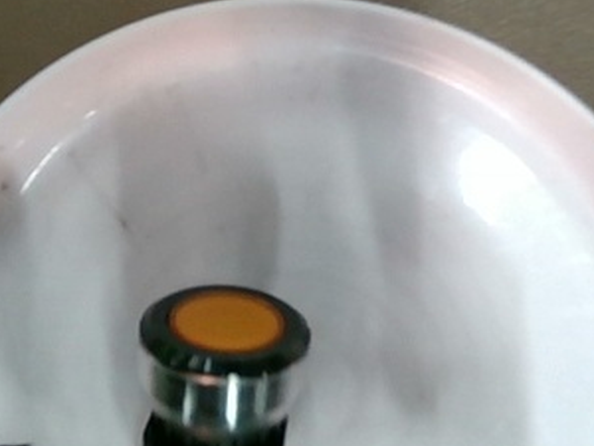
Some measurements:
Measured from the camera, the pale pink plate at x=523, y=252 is 16.6cm away.
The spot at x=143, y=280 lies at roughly 17.4cm from the camera.
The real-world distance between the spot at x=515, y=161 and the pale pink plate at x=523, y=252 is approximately 2.1cm.
